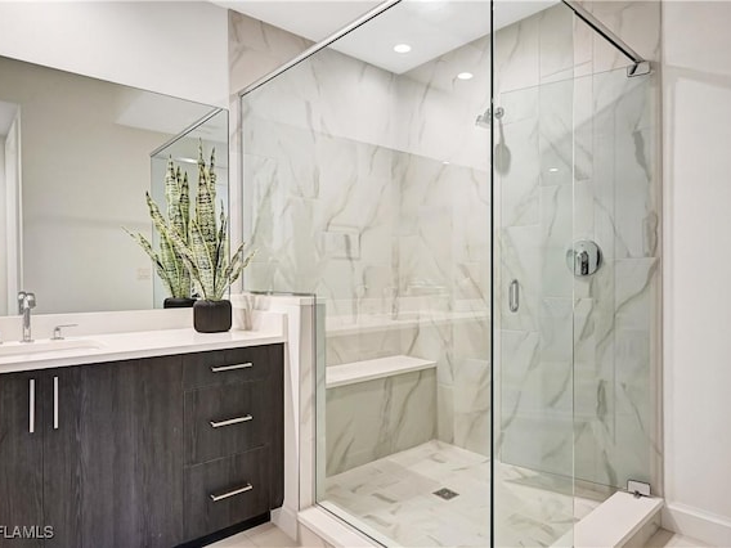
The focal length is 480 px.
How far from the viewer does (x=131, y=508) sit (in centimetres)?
174

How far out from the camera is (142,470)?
176 cm

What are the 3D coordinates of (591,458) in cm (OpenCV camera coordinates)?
(100, 82, 212)

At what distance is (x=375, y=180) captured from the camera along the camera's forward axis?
222 cm

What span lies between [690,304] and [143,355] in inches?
86.9

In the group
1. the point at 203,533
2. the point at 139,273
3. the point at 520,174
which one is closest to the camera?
the point at 520,174

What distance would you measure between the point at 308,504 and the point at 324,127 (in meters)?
1.73

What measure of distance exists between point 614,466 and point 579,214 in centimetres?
116

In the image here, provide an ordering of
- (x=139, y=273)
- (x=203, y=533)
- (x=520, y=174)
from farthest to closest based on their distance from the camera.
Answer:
(x=139, y=273), (x=203, y=533), (x=520, y=174)

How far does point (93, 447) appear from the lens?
1666mm

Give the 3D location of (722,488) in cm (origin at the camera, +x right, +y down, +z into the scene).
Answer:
(146, 87, 193)

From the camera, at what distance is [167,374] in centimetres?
182

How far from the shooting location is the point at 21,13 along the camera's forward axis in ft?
6.69

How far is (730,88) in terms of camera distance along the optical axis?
6.24ft

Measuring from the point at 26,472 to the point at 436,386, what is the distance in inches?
59.8

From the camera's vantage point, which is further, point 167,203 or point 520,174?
point 167,203

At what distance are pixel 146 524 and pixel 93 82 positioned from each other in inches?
74.1

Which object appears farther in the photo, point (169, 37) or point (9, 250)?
point (169, 37)

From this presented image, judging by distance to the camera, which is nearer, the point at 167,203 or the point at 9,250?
the point at 9,250

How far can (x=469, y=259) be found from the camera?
1.92 m

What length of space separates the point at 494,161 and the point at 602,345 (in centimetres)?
110

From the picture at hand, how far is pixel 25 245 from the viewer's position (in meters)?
2.04

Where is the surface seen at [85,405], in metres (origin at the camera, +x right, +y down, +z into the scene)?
(-0.94, 0.45, 1.65)
